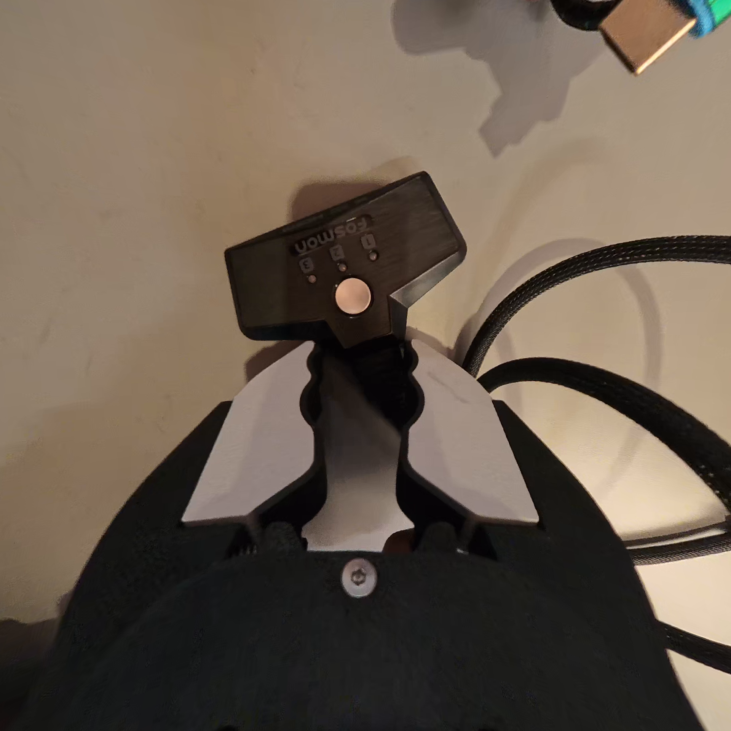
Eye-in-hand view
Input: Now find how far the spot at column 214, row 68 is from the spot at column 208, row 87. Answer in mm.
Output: 7 mm
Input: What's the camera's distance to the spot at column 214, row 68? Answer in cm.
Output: 12.9 cm
